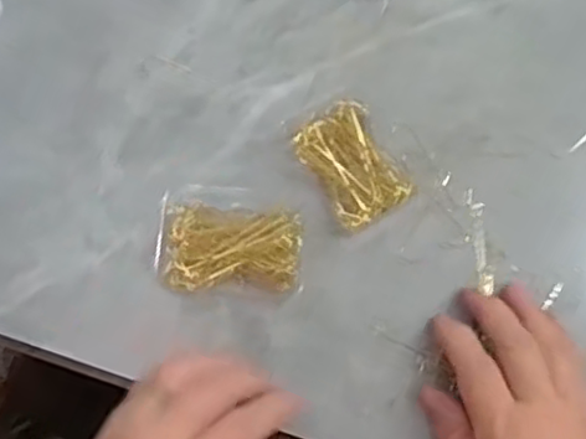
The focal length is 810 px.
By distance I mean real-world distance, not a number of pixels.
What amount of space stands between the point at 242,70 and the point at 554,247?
0.211 metres

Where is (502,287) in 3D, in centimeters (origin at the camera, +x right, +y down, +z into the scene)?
(11.6, 3.8, 43.8)

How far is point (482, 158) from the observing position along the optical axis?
0.468 m

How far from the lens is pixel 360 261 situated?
0.448 meters

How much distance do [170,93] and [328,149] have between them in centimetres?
10.2

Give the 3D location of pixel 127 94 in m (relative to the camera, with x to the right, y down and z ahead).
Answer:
(-0.096, -0.072, 0.488)

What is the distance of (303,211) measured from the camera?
452 millimetres

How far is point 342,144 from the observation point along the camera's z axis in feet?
1.511

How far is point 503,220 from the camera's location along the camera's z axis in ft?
1.498

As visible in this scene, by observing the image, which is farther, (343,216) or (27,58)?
(27,58)

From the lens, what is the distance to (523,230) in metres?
0.455

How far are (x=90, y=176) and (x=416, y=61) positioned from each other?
20.5 cm

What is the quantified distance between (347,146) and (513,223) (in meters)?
0.104

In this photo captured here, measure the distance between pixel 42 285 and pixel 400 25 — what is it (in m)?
0.263

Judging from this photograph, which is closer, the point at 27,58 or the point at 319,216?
the point at 319,216

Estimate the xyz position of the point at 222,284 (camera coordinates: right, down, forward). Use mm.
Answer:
(-37, 36, 437)

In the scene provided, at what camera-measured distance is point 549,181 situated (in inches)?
18.32

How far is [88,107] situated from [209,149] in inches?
2.98

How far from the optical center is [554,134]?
0.475 meters

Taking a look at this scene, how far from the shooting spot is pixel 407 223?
1.494 ft
